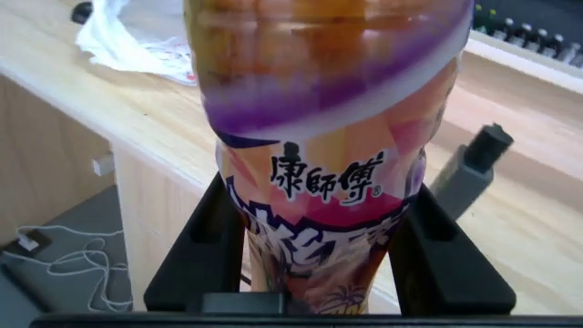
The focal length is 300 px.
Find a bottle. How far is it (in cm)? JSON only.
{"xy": [465, 179], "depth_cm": 30.4}
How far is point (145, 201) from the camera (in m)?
0.379
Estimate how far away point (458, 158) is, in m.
0.310
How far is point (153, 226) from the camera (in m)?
0.393
